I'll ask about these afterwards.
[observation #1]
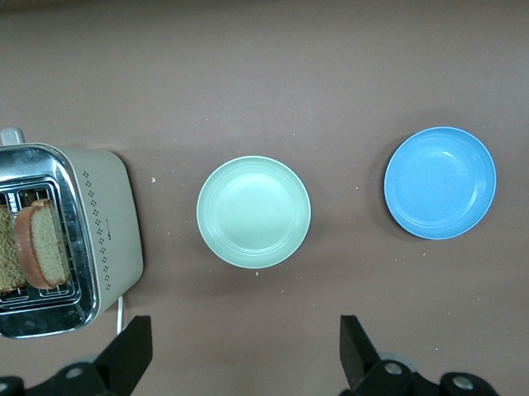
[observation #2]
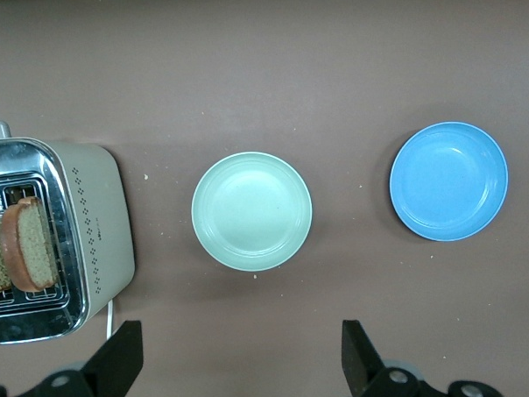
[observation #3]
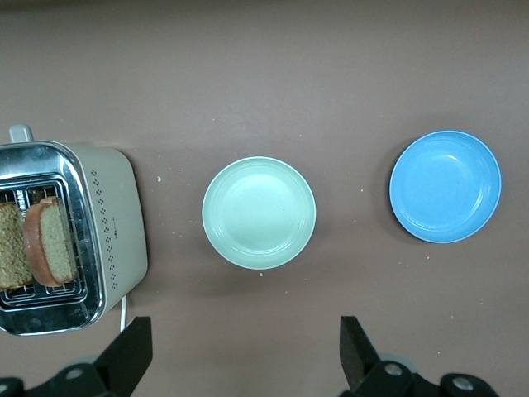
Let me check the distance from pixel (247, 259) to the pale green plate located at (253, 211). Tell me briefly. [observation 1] Around 8.7 centimetres, point to point.
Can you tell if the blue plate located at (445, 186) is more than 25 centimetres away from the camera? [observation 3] Yes.
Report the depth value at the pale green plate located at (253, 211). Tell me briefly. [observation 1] Roughly 57.7 centimetres.
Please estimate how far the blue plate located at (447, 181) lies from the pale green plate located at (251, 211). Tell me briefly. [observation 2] About 33.7 centimetres apart.
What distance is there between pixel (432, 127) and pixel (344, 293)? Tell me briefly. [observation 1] Approximately 33.6 centimetres.
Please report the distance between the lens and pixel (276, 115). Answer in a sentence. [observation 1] I'd say 56.6 centimetres.
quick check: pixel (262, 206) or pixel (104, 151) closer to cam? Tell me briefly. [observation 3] Should be pixel (104, 151).
